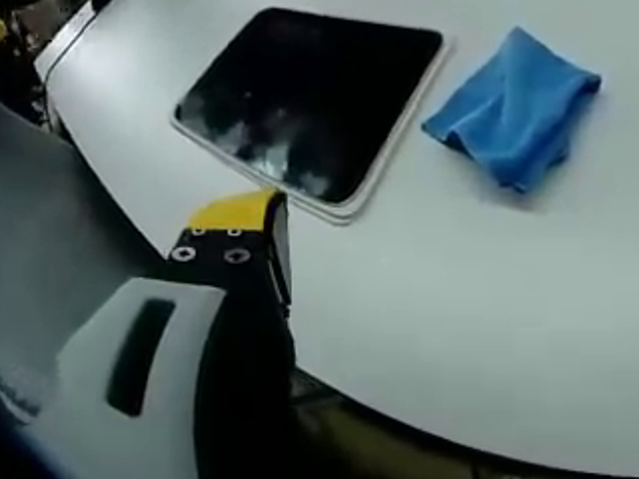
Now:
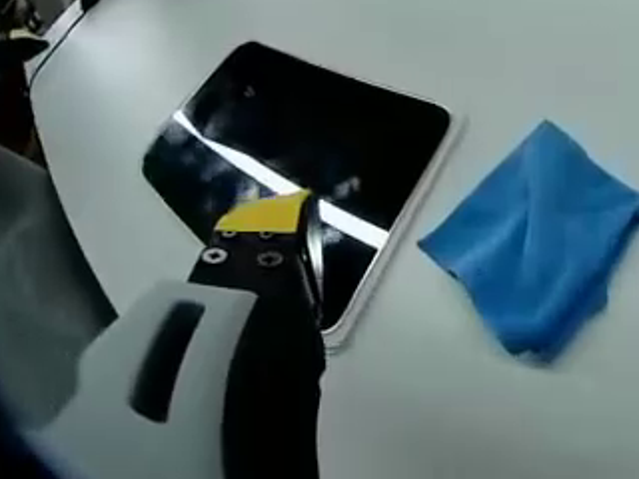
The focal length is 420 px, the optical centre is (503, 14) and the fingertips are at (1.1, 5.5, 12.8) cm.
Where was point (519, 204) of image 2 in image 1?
[498, 86]
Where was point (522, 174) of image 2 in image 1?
[500, 66]
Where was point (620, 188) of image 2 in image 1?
[573, 69]
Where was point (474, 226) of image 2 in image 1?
[465, 105]
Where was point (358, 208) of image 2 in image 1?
[366, 112]
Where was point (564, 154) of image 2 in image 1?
[530, 50]
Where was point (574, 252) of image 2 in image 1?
[538, 112]
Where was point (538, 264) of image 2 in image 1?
[512, 117]
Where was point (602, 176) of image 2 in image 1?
[560, 62]
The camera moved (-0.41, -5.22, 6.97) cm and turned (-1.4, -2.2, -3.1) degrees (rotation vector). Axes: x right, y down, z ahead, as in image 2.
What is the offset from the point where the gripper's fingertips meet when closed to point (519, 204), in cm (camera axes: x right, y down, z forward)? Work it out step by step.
Match in image 1: (498, 86)
Lens distortion: too large to triangulate
Estimated depth ≈ 19.1 cm
Right of the camera ≈ 0.8 cm
Down from the camera ≈ 9.3 cm
Offset = (right, down, depth) - fingertips = (0.8, 9.3, 19.1) - (1.1, 5.5, 12.8) = (-0.3, 3.8, 6.3) cm
Would closing now pinch that exact spot? no
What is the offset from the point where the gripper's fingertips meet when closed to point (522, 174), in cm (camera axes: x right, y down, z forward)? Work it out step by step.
Match in image 1: (500, 66)
Lens distortion: small
Without the rotation = (500, 66) rotated by (1.4, 2.2, 3.1) degrees = (514, 56)
Parallax in y = 56 - 174 = -118 px
Pixels from centre = 56 - 14 = 42 px
Depth = (focal length * move down - pixels from centre * move ahead) / parallax = (420 * (-5.22) - 42 * 6.97) / (-118) = (-2192.4 - 292.74) / (-118) = -2485.14 / (-118) = 21.1 cm
Right of the camera ≈ 1.0 cm
Down from the camera ≈ 8.5 cm
Offset = (right, down, depth) - fingertips = (1.0, 8.5, 21.1) - (1.1, 5.5, 12.8) = (-0.1, 3.0, 8.3) cm
Would closing now pinch that exact spot? no
